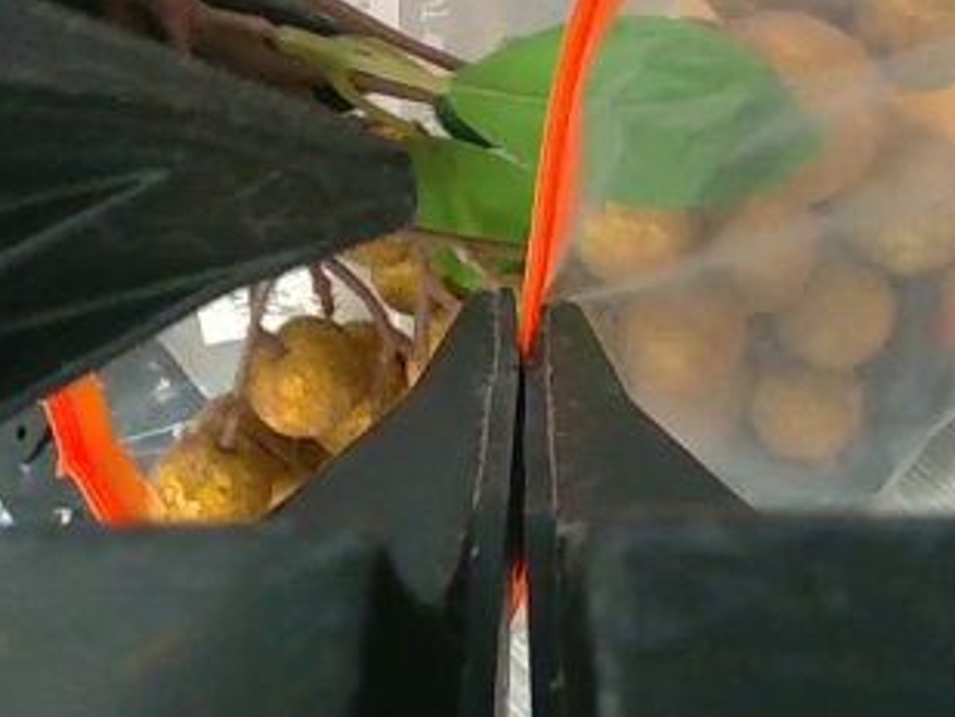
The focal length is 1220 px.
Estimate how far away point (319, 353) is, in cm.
20.8
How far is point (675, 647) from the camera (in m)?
0.033
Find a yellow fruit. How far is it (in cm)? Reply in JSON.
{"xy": [304, 372], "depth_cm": 20.7}
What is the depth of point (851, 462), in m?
0.338
